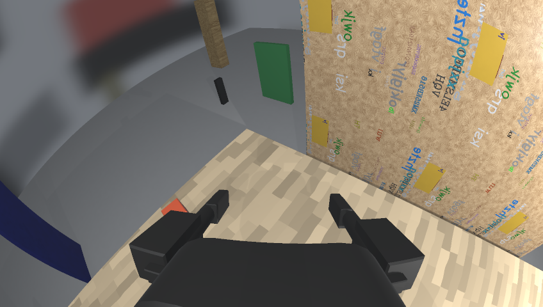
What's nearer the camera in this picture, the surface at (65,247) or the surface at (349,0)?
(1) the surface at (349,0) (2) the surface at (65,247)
1
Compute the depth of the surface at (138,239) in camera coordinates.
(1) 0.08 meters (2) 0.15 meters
1
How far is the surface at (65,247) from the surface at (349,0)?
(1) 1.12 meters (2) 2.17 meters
2
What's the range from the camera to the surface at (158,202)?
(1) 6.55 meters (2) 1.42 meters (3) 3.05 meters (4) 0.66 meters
2
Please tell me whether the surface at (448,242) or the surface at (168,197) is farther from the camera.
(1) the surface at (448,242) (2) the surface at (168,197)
2
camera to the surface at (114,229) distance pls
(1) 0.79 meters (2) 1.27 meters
2
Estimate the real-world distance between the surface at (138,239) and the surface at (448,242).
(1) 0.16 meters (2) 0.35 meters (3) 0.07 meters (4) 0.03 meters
2
